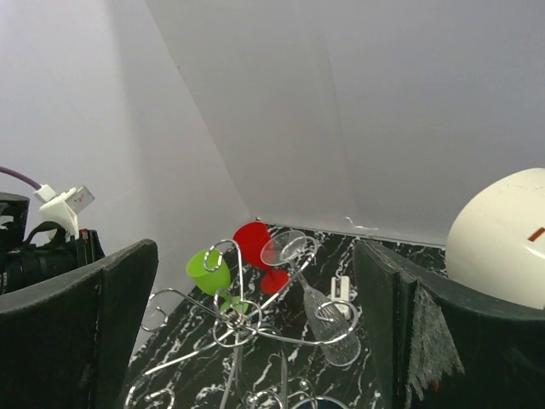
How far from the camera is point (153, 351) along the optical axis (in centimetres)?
79.7

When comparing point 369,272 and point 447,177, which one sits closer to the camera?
point 369,272

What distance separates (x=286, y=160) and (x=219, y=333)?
0.462 m

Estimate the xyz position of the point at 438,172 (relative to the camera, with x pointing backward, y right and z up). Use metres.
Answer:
(-0.681, 0.339, 0.072)

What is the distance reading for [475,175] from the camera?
0.643 m

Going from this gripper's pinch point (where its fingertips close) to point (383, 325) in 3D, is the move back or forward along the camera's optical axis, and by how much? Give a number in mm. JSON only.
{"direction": "back", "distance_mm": 37}

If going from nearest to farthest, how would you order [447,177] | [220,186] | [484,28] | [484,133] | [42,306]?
[42,306], [484,28], [484,133], [447,177], [220,186]

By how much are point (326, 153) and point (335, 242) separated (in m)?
0.236

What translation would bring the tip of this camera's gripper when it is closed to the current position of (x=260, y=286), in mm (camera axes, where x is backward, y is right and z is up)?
(-697, -25, -183)

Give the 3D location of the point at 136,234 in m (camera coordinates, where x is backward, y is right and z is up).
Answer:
(-0.829, -0.339, -0.067)

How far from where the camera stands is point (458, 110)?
0.592 meters

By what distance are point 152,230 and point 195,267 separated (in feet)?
0.623

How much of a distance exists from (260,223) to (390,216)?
319 mm

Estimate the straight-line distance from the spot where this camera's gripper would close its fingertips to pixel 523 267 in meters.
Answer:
0.405

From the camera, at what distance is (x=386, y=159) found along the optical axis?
0.732m

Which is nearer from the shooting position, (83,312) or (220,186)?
(83,312)

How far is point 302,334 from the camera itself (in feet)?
2.269

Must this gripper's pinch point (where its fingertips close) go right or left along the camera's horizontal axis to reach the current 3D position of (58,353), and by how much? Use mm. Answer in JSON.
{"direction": "left", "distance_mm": 42}

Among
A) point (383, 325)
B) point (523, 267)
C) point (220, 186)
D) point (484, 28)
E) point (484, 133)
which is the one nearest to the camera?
point (383, 325)

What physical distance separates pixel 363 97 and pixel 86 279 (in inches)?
26.48

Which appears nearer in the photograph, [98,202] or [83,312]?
[83,312]

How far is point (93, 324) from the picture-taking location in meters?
0.092

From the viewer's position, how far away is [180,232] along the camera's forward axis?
0.926m

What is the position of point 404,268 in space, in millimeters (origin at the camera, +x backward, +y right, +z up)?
(-104, 41, -19)

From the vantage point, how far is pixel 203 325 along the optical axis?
2.652 ft

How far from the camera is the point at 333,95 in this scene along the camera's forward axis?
70.7 centimetres

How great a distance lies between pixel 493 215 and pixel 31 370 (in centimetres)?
52.8
